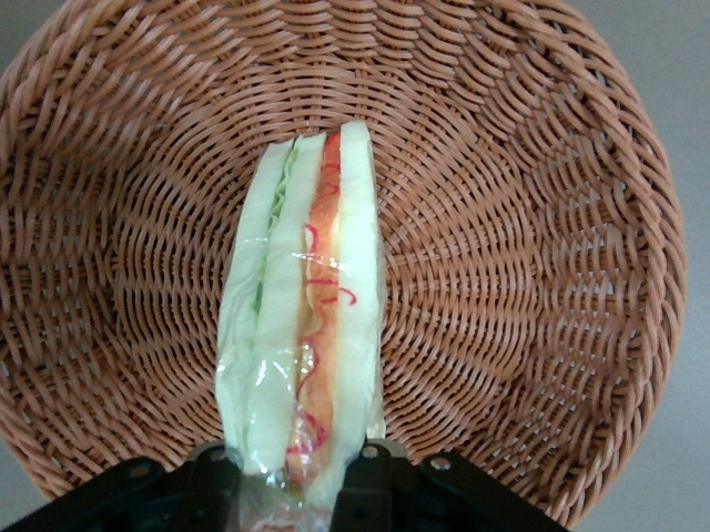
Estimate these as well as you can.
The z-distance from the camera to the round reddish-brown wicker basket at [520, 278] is 8.3 inches.
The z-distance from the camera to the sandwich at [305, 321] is 5.2 inches.
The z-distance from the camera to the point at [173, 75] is 7.4 inches.
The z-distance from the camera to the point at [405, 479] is 4.4 inches.
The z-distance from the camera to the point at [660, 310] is 6.6 inches.
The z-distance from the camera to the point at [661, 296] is 6.5 inches.
